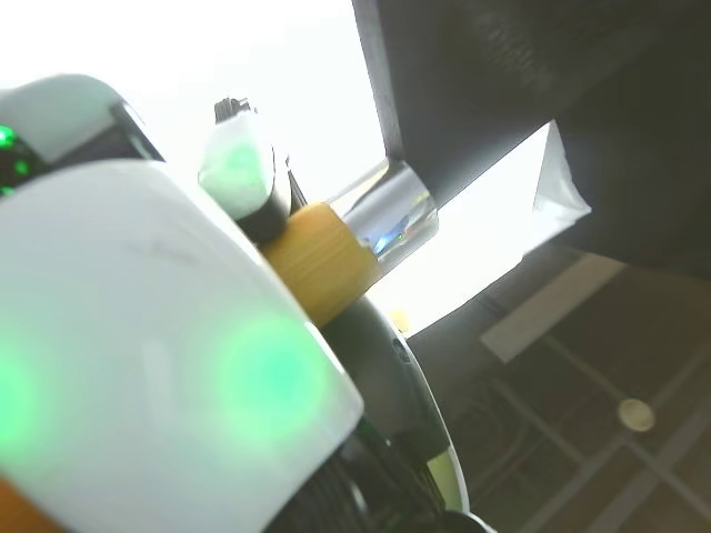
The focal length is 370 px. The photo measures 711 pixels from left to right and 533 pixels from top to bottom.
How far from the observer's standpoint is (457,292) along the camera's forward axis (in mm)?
719

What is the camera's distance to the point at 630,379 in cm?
196.1

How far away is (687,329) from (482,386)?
4.092 feet

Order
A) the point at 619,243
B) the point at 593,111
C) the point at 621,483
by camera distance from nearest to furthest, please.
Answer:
the point at 593,111
the point at 619,243
the point at 621,483

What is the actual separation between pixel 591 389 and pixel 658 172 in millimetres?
1646

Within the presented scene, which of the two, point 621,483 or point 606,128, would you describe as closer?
point 606,128

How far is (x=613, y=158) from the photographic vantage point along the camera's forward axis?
609 millimetres

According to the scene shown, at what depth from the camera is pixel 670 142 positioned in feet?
1.978

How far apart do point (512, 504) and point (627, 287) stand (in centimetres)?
144.2

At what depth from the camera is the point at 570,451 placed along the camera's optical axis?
185.6 centimetres

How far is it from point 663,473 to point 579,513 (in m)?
0.459

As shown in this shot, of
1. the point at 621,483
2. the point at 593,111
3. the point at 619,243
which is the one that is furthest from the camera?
the point at 621,483

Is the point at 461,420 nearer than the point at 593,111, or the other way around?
the point at 593,111

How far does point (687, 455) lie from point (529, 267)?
1.222 m

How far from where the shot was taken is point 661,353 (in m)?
2.006

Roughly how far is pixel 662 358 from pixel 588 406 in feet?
1.742

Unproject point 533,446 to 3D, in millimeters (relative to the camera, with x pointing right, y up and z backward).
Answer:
(857, -776, -1897)

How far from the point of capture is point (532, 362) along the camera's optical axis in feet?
6.752

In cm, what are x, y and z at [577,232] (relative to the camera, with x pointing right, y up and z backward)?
(47.8, 15.2, -83.7)

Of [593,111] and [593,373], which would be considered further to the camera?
[593,373]

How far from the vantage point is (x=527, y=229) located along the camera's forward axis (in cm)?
69.6

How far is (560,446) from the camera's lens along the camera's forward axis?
6.144 ft

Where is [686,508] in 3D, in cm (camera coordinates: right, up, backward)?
(147.5, -97.7, -166.5)
